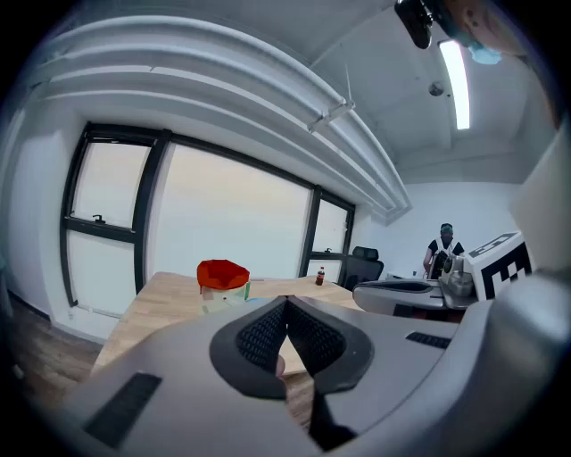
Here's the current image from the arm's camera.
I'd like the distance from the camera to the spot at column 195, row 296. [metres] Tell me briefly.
0.565m or so.

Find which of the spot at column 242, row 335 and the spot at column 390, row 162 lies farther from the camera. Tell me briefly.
The spot at column 390, row 162 is more distant.

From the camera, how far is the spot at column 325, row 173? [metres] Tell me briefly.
1.299m from the camera.

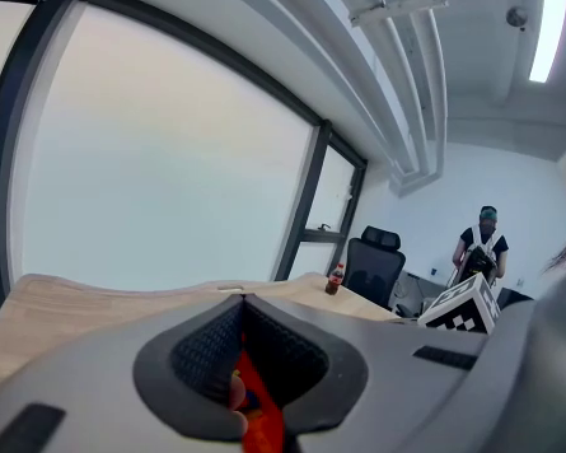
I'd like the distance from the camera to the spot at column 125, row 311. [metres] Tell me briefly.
0.377m or so.

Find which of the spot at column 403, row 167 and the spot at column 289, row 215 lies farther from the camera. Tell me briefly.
The spot at column 403, row 167 is more distant.

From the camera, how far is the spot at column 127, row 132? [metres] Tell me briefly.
0.549m from the camera.

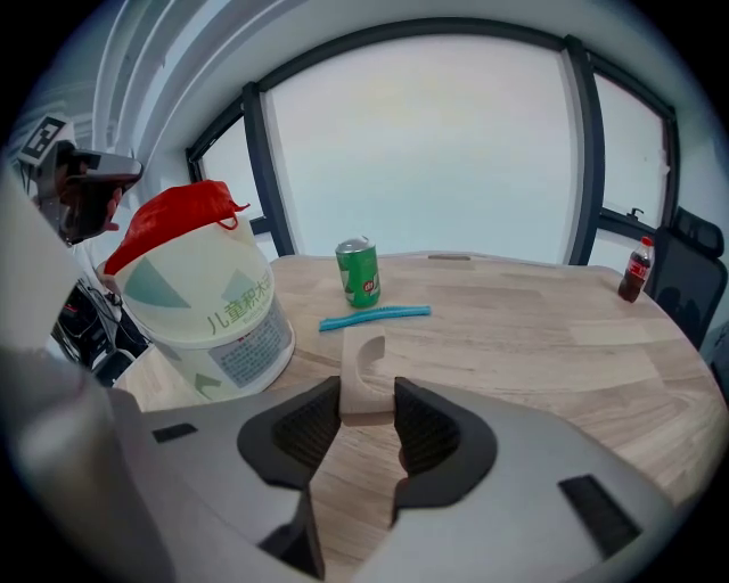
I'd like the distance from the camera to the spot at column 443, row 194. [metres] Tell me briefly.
0.664m or so.

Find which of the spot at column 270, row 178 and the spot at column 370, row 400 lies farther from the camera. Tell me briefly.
The spot at column 270, row 178 is more distant.

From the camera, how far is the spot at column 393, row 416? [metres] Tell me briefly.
0.093m from the camera.

